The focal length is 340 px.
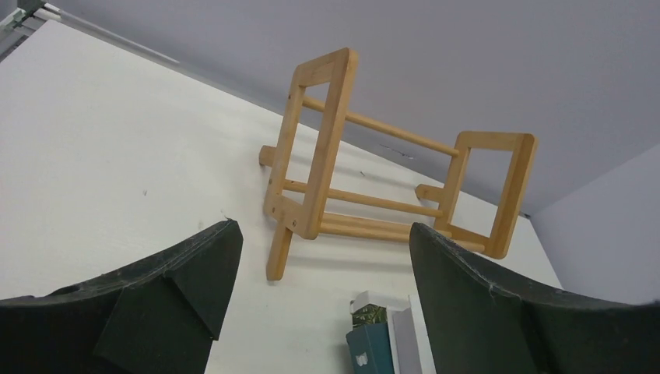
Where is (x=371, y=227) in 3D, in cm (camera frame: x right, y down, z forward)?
(4.8, 4.8, 43.9)

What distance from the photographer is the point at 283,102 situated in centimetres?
64.6

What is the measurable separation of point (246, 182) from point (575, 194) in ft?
2.849

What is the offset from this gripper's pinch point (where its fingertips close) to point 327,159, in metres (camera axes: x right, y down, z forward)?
(-0.003, -0.049, 0.194)

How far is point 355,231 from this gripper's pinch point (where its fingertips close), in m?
0.268

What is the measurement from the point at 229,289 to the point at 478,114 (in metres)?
0.666

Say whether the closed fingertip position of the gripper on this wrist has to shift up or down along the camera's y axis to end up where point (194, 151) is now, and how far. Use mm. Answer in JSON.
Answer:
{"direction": "up", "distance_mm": 72}

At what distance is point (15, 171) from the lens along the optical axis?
339 millimetres

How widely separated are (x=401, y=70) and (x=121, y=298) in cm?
60.0

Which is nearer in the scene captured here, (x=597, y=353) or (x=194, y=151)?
(x=597, y=353)

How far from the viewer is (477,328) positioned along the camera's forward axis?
0.252ft

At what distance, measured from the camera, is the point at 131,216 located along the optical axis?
37.4cm

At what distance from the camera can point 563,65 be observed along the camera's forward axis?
1.967 feet

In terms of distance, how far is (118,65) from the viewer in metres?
0.488

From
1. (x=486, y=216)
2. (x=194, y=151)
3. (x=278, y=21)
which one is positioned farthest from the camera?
(x=486, y=216)

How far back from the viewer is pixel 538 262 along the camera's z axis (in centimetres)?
82.3

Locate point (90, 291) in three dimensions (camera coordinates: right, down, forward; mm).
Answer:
(-53, 22, 73)

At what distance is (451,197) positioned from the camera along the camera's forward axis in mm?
626

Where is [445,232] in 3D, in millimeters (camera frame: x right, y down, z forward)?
(199, 74, 604)

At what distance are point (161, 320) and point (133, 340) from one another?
0.45 inches

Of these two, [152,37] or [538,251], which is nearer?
[152,37]

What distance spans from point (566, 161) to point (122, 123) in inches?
35.66

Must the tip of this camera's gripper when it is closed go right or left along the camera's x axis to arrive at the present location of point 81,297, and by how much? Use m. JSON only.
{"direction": "left", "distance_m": 0.046}

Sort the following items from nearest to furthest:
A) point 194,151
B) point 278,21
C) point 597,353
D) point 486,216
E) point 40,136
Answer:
point 597,353 → point 40,136 → point 194,151 → point 278,21 → point 486,216

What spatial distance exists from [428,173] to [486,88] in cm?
24.1

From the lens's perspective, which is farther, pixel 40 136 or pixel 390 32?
pixel 390 32

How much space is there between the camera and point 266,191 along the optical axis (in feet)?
1.545
